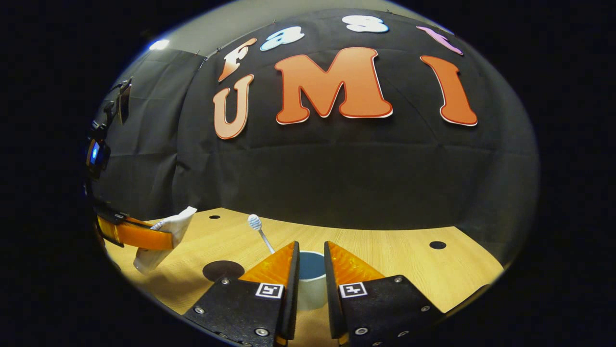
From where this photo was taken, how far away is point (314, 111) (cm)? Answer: Depth: 36.6 centimeters.
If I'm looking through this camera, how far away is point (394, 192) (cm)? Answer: It's about 34.8 centimeters away.
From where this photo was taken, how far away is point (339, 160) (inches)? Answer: The camera is 15.0 inches from point (339, 160).
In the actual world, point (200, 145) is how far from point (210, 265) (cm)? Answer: Roughly 56.4 centimeters.
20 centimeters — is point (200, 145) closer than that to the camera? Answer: No.
